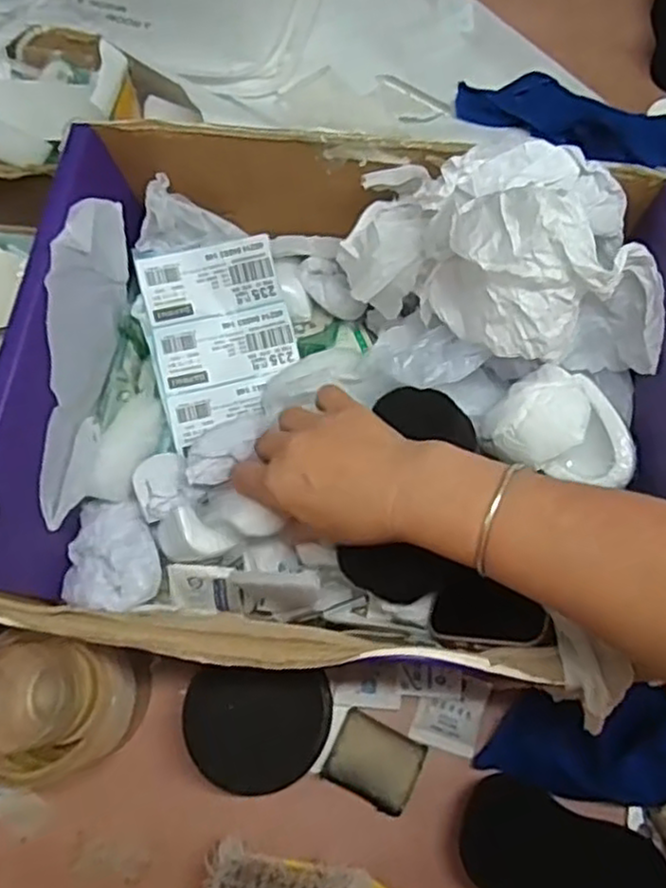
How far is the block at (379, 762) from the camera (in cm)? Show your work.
Opposite edges: (333, 740), (414, 787)
Real size ≈ 6.2 cm
Size in the image = √((414 - 333)² + (787 - 740)²) = 94 px
Focal length ≈ 710 px
Depth = focal length · real size / size in the image = 710 · 6.2 / 94 = 46.8 cm
